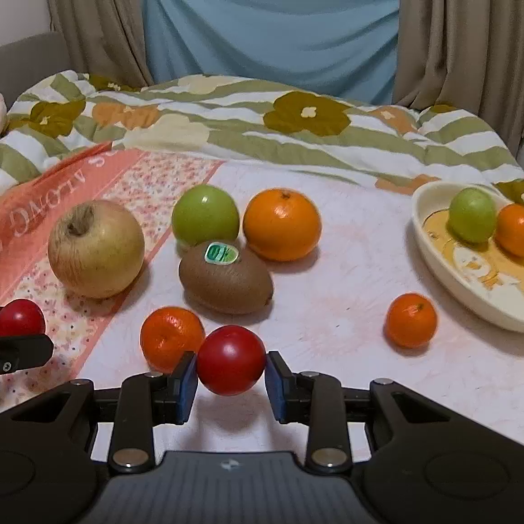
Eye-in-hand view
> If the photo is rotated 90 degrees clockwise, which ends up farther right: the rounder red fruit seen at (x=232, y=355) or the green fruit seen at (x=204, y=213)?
The green fruit.
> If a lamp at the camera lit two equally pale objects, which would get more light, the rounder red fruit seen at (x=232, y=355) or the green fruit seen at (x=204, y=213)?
The rounder red fruit.
